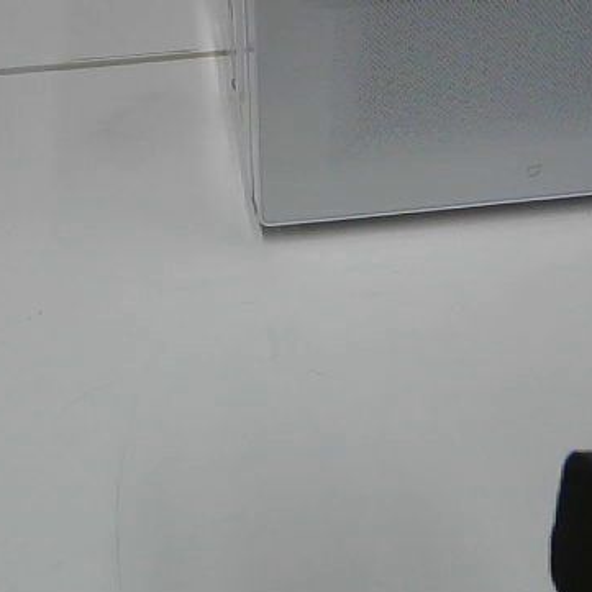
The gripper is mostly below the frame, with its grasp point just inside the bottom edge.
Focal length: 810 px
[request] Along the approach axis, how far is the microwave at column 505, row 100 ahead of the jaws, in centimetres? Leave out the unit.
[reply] 38.1
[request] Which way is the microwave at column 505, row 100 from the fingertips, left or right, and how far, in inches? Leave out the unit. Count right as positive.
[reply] +6.2
